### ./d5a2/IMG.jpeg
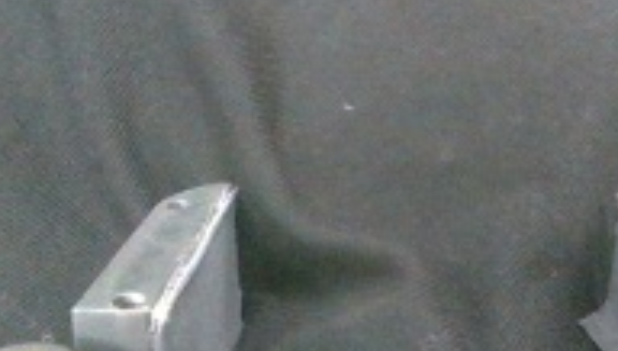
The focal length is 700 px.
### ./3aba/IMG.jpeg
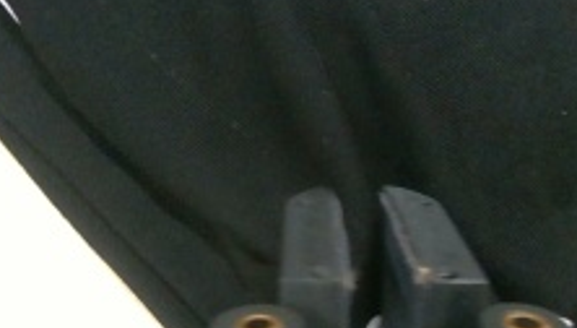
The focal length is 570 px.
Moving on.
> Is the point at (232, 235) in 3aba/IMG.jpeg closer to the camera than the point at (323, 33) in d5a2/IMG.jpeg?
Yes
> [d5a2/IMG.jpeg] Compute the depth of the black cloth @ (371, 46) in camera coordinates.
About 14.6 centimeters
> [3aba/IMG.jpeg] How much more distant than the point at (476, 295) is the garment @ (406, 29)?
About 8.2 centimeters
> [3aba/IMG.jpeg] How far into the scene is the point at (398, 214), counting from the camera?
About 10.0 centimeters
